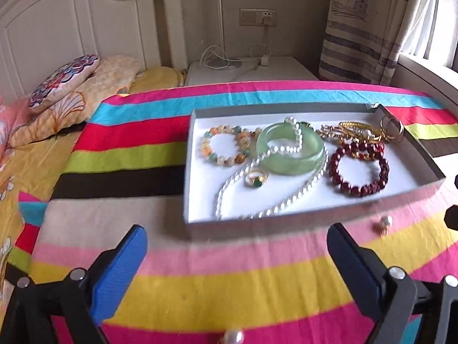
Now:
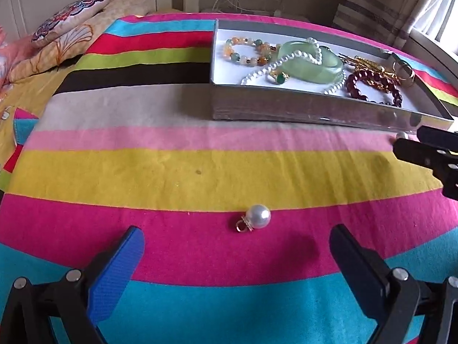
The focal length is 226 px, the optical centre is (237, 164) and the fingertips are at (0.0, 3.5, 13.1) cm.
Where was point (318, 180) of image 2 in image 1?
[291, 295]
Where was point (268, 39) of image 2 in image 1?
[247, 123]
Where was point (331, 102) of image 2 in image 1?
[305, 214]
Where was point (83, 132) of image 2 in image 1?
[82, 251]
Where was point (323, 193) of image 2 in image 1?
[294, 307]
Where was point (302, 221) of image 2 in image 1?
[274, 335]
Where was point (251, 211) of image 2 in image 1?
[227, 336]
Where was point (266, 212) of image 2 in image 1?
[240, 335]
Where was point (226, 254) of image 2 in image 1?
out of view
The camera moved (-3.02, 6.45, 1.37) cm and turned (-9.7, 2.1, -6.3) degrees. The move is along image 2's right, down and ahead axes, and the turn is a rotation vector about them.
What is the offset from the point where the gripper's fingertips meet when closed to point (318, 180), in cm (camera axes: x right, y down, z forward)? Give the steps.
In image 1: (291, 295)
Lens distortion: too large to triangulate
Depth by eye: about 14.7 cm
Right of the camera: about 5.6 cm
Down from the camera: about 1.1 cm
From the fingertips = (right, down, depth) - fingertips = (5.6, 1.1, 14.7) - (0.0, 3.5, 13.1) = (5.6, -2.4, 1.6) cm
If I closed now, would that point be between the fingertips? no
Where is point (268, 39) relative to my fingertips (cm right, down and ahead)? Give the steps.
In image 1: (247, 123)
Lens distortion: too large to triangulate
Depth by eye: about 26.8 cm
Right of the camera: about 4.2 cm
Down from the camera: about -16.8 cm
From the fingertips = (right, down, depth) - fingertips = (4.2, -16.8, 26.8) - (0.0, 3.5, 13.1) = (4.2, -20.3, 13.7) cm
If I closed now, would that point be between the fingertips? no
